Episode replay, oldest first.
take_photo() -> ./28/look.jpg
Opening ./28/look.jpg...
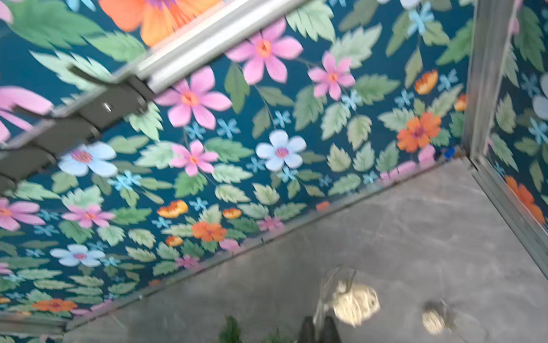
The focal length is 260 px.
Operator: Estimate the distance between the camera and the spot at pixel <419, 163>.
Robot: ~50 centimetres
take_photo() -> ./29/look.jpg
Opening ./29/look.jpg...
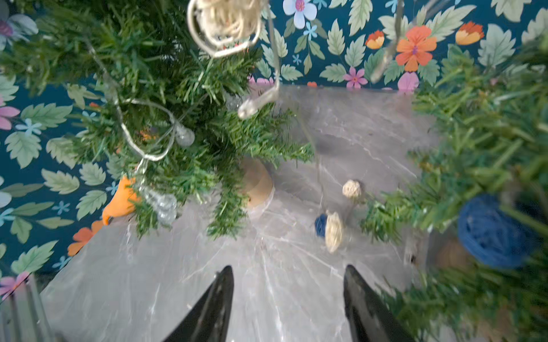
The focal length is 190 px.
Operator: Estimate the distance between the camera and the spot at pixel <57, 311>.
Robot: ~38 centimetres
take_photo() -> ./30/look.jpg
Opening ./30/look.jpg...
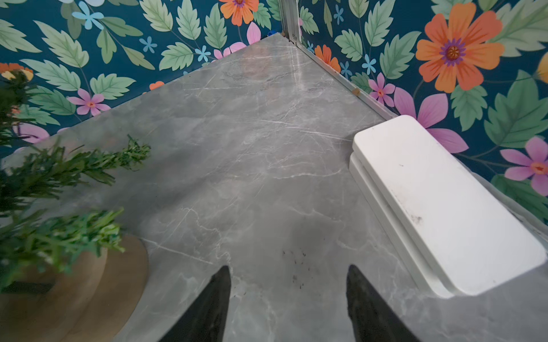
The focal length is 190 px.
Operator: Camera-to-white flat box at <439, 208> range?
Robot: ~15 centimetres
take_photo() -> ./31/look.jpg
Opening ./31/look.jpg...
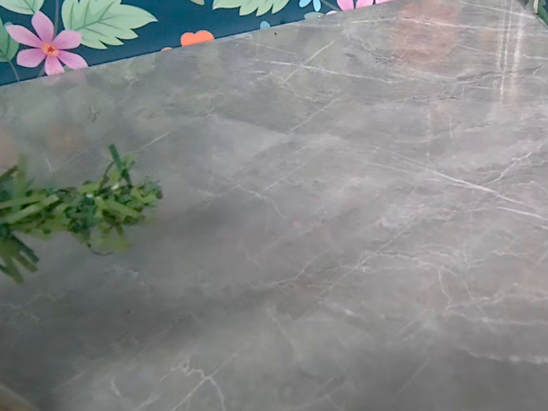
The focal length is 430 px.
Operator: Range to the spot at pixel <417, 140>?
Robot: ~27 centimetres
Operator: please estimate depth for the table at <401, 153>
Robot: ~27 centimetres
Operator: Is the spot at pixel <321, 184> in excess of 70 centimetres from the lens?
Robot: no
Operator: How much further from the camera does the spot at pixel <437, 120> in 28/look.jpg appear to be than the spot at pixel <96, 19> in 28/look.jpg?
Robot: ~13 centimetres
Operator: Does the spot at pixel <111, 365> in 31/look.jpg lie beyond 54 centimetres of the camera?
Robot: no
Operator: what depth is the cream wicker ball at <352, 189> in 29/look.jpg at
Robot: ~34 centimetres
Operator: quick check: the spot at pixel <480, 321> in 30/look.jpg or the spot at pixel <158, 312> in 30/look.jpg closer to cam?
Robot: the spot at pixel <480, 321> in 30/look.jpg
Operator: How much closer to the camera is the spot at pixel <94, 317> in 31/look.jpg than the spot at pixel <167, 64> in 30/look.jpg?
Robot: 17 centimetres
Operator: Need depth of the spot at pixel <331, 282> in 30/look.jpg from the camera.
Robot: ~18 centimetres
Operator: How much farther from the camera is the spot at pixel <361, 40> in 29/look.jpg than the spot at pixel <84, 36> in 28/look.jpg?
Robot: 13 centimetres
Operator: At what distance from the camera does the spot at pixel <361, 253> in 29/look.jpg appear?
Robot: ~28 centimetres
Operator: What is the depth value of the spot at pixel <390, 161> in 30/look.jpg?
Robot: ~18 centimetres
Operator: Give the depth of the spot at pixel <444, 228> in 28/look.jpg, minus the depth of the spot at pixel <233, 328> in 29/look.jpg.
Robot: 15 centimetres
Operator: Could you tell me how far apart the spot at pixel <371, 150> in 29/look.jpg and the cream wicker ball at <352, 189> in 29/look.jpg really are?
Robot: ~9 centimetres
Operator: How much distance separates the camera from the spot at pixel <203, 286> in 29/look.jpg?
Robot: ~32 centimetres
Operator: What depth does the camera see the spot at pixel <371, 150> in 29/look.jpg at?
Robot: ~37 centimetres
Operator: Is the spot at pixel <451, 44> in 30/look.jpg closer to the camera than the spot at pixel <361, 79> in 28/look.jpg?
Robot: yes
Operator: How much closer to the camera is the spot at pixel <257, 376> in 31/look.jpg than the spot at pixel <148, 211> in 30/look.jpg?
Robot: 5 centimetres
